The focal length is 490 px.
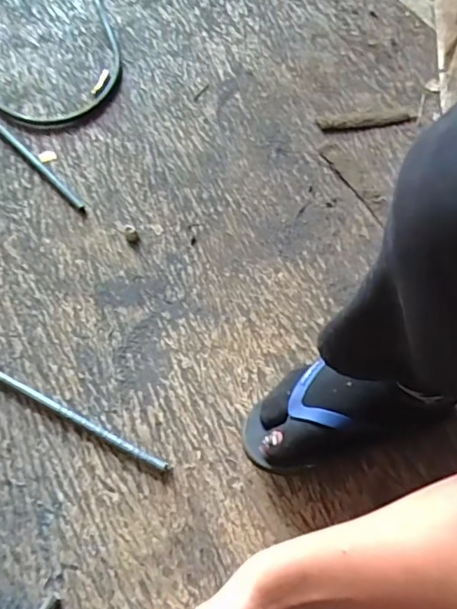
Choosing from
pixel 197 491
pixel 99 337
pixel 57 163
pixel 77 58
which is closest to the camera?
pixel 197 491

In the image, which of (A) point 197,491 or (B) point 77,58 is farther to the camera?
(B) point 77,58

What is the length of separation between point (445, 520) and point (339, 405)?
0.250 metres

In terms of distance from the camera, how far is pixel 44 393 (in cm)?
61.1

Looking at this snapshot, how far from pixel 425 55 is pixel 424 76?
2.00 inches

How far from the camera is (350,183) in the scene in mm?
700

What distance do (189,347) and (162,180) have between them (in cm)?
25.7

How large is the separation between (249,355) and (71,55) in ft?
1.974

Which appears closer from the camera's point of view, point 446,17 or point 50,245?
point 50,245

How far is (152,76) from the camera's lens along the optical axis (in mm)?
791

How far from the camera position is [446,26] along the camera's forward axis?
2.602 feet

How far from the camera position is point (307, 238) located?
0.679 m

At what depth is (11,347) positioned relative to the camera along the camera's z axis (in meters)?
0.636

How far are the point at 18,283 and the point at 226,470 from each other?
36.8cm

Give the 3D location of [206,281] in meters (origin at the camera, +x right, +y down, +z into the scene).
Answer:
(-0.030, -0.032, 0.664)

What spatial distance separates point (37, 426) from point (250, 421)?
0.258 metres

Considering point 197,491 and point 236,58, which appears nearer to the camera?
point 197,491

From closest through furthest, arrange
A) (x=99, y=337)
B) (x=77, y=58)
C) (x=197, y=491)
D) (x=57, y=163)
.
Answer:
(x=197, y=491) → (x=99, y=337) → (x=57, y=163) → (x=77, y=58)

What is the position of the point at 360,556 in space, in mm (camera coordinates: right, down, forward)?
(81, 153, 310)

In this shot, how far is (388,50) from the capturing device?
79.2 cm

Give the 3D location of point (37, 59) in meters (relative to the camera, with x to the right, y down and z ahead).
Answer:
(-0.327, -0.419, 0.810)

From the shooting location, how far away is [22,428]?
0.602 meters

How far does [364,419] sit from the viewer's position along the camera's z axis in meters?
0.524
